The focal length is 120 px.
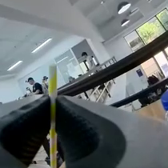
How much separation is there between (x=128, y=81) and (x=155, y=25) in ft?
11.862

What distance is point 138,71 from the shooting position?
7787 millimetres

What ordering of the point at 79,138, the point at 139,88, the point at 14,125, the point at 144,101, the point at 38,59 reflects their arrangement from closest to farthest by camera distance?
the point at 14,125 → the point at 79,138 → the point at 38,59 → the point at 144,101 → the point at 139,88

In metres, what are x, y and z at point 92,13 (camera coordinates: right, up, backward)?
(0.572, 3.404, -5.393)

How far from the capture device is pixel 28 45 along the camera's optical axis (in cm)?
534.2

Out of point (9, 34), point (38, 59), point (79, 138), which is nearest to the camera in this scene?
point (79, 138)

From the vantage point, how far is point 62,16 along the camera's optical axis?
2624 mm

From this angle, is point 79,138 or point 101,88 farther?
point 101,88

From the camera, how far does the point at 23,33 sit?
13.796 feet

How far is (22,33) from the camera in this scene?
421.5 centimetres

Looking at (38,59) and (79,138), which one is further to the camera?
(38,59)

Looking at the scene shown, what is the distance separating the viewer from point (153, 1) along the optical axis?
5.397 meters

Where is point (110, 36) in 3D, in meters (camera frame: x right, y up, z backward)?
(1.622, 2.586, -6.679)

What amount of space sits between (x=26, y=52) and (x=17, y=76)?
5.592 ft

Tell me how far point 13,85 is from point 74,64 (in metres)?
3.863

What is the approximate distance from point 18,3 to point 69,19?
1925mm

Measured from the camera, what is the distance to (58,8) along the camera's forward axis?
2.633 metres

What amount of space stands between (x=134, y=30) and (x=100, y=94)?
202.80 inches

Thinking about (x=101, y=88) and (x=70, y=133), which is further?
(x=101, y=88)

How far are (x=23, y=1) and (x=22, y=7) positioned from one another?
0.184m

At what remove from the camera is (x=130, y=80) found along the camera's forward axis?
7.868 meters

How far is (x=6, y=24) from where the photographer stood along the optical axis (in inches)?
125.19

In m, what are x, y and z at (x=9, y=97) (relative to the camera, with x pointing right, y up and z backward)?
(-3.962, -1.017, -6.083)
